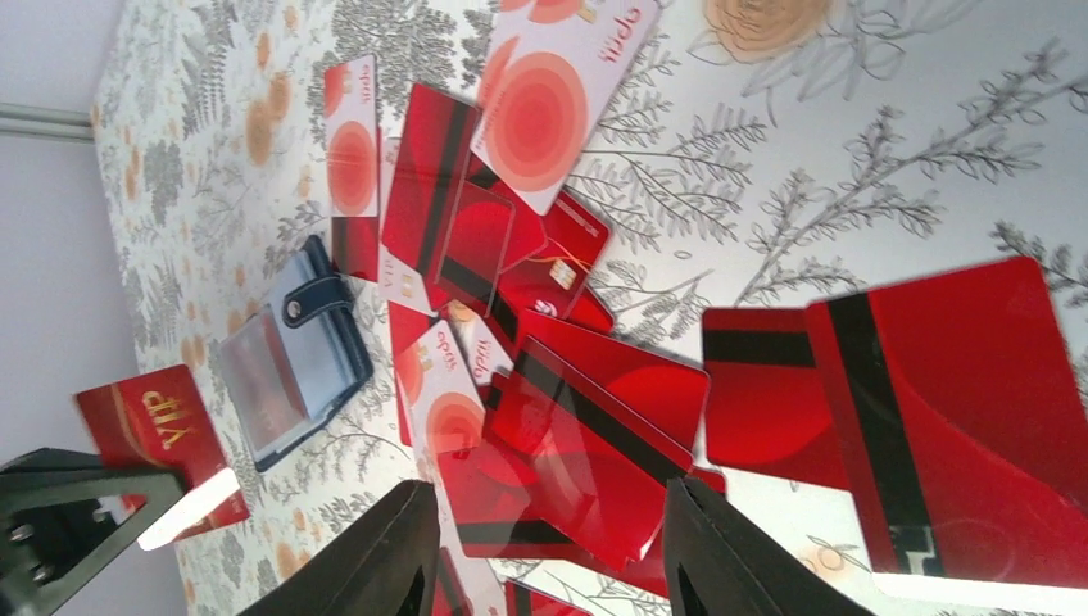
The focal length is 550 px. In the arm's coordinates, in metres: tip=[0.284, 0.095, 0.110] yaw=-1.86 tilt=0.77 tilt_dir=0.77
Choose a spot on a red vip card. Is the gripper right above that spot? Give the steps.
Red vip card: pixel (773, 436)
Spot straight below the gripper: (774, 394)
Error right in the image ≈ 0.000 m
Error up in the image ≈ -0.014 m
Image right, in the arm's axes = (cos(yaw), sin(yaw)) = (cos(-1.86), sin(-1.86)) = (-0.285, -0.958)
Image up, in the arm's axes = (-sin(yaw), cos(yaw)) = (0.958, -0.285)
Move = error right × image right + error up × image up = 0.000 × (-0.285, -0.958) + (-0.014) × (0.958, -0.285) = (-0.013, 0.004) m
Goal = tip + move = (0.284, 0.095) + (-0.013, 0.004) = (0.271, 0.099) m
Length of the move = √((-0.013)² + 0.004²) = 0.014 m
Lined up (within 0.02 m)? 0.014 < 0.02, so yes
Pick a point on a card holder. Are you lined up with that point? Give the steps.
Card holder: pixel (297, 359)
Spot straight below the gripper: (774, 394)
Error right in the image ≈ -0.308 m
Error up in the image ≈ -0.021 m, after correcting for the viewing angle (in raw pixels, the point is above the landing spot)
Image right, in the arm's axes = (cos(yaw), sin(yaw)) = (cos(-1.86), sin(-1.86)) = (-0.285, -0.958)
Image up, in the arm's axes = (-sin(yaw), cos(yaw)) = (0.958, -0.285)
Move = error right × image right + error up × image up = -0.308 × (-0.285, -0.958) + (-0.021) × (0.958, -0.285) = (0.068, 0.301) m
Goal = tip + move = (0.284, 0.095) + (0.068, 0.301) = (0.352, 0.396) m
Length of the move = √(0.068² + 0.301²) = 0.309 m
Lined up (within 0.02 m)? 0.309 ≥ 0.02, so no
